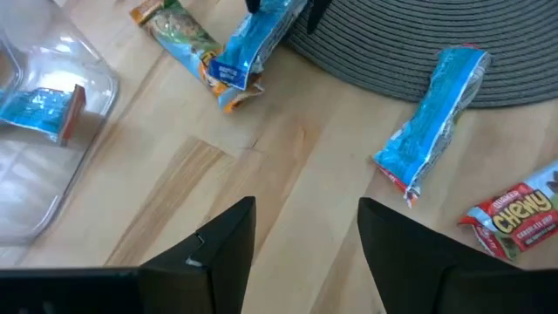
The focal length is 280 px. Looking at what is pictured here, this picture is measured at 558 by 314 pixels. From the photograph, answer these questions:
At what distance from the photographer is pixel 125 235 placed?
187 mm

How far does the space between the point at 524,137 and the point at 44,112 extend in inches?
12.61

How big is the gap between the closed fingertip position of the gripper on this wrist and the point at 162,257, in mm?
60

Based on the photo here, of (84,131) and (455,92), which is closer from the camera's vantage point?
(455,92)

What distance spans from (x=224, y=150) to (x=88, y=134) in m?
0.11

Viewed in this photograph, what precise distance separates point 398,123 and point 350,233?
0.08m

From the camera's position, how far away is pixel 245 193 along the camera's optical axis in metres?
0.19

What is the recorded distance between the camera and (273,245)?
0.586 feet

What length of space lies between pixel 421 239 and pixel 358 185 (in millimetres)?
116

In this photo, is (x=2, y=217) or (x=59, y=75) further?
(x=59, y=75)

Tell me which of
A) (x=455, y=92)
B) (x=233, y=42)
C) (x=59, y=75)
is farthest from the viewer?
(x=59, y=75)

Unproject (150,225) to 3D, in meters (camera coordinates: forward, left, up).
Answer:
(0.188, 0.088, -0.044)

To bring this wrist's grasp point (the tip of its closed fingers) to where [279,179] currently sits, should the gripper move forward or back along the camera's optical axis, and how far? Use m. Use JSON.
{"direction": "forward", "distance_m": 0.081}

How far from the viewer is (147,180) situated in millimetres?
197

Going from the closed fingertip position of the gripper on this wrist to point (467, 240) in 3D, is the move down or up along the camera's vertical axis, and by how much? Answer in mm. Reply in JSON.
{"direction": "down", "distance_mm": 30}

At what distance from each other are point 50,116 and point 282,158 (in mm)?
157

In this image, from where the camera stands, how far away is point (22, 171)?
0.675 ft

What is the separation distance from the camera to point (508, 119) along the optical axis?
0.626ft

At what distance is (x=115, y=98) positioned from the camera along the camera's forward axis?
218mm

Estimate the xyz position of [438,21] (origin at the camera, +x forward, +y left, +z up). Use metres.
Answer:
(0.216, -0.121, 0.107)

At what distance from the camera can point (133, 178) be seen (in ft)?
0.65

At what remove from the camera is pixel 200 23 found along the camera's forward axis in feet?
0.77

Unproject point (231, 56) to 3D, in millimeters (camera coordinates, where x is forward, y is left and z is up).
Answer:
(191, 34, 70)

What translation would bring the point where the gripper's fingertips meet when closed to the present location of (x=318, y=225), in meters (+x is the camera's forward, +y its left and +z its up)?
(0.071, -0.014, -0.023)

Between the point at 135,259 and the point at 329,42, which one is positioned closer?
the point at 135,259

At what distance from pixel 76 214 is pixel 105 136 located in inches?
2.29

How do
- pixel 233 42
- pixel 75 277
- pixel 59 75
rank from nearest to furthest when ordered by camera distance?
pixel 75 277 → pixel 233 42 → pixel 59 75
